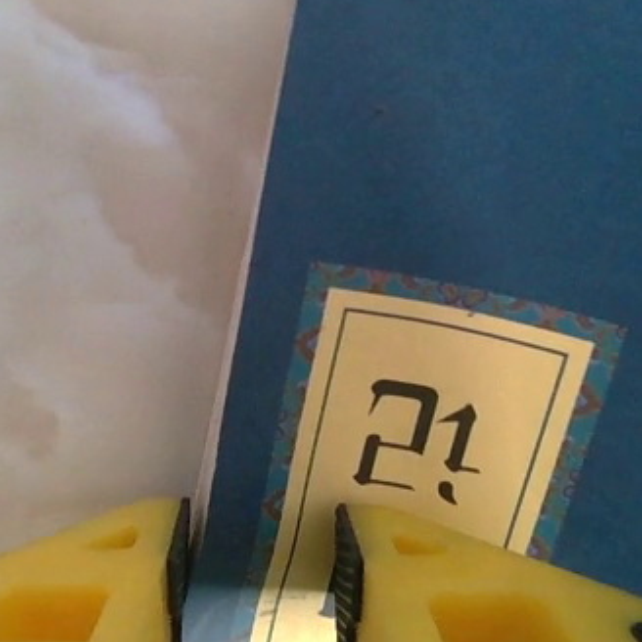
Relative to my gripper, is the cream label at (449, 413) on the left or the right? Right
Relative to my gripper, is the navy book at (588, 79) on the left or the right? Right
For the hand to aim right at the cream label at (449, 413), up or down according to its camera? Up
what's the forward distance to the navy book at (588, 79) from the fingertips along the tool axis
Report lengths in centimetres. ~1.6 cm
